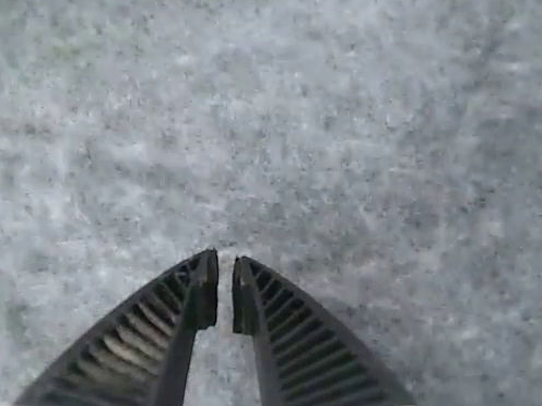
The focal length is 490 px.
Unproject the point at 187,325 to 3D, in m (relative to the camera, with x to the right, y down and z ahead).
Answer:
(-0.018, 0.026, 0.104)

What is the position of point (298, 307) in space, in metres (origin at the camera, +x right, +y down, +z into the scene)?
(0.006, 0.023, 0.111)

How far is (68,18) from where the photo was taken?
0.148m

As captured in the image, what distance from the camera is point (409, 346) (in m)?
0.137

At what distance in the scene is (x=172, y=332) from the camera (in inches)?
3.93

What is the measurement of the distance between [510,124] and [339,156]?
0.049m

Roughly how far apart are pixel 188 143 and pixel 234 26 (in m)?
0.038

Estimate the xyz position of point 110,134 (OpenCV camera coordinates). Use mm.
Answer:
(-47, -20, 144)

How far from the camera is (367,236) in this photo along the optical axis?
14.0cm

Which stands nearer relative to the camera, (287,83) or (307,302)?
(307,302)

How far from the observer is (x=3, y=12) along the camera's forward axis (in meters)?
0.149

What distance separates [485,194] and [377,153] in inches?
1.26

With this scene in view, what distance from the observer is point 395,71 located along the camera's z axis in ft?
0.472

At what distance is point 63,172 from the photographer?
0.471ft

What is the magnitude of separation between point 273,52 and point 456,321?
0.303 feet

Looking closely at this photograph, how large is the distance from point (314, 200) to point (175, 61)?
0.192ft

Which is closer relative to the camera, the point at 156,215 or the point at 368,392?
the point at 368,392

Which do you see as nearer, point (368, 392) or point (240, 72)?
point (368, 392)

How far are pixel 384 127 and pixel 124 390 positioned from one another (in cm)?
9.8

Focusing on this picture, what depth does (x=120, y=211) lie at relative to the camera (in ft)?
0.466

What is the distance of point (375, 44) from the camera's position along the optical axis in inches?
5.70
